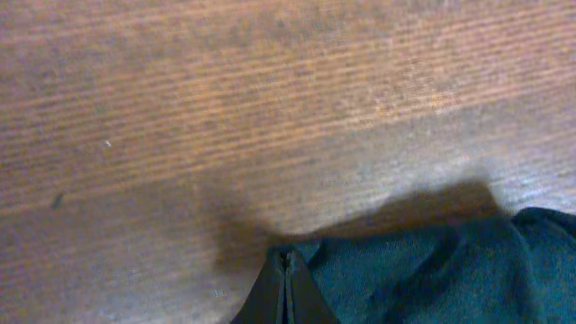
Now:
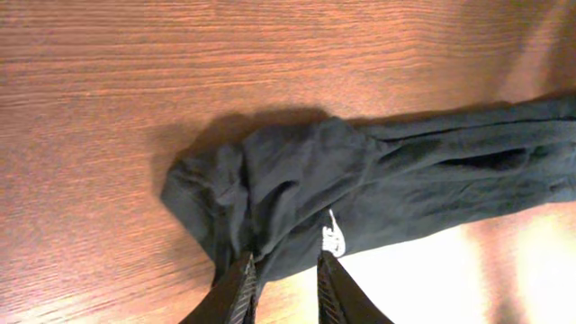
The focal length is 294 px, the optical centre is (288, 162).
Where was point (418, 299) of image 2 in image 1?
out of view
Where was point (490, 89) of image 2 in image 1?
out of view
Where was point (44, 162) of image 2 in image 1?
out of view
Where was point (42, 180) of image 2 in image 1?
out of view
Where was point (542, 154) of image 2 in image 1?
out of view
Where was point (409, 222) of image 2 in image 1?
out of view
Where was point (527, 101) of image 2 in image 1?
out of view
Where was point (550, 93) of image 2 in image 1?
out of view
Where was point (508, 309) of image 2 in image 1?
out of view
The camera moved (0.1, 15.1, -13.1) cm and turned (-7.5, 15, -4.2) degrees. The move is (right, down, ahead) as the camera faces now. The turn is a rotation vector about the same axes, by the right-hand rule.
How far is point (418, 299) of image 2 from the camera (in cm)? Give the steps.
Match in image 1: out of view, so can't triangulate
Depth ≈ 35.8 cm
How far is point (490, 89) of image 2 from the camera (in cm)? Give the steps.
Match in image 1: out of view, so can't triangulate
Depth ≈ 33.9 cm
